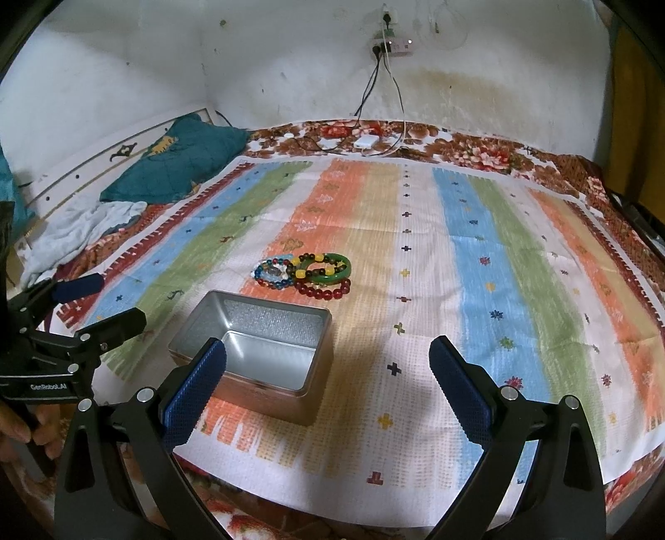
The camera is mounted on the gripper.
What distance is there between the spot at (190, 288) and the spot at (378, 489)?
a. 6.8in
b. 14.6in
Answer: b
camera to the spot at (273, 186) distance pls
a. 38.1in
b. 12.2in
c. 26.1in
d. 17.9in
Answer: c
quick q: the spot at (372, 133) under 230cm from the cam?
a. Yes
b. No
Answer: a
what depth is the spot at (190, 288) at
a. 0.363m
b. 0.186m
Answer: a
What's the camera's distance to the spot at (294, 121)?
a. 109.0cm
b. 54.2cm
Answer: a
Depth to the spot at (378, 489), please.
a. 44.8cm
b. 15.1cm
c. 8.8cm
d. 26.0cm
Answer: b
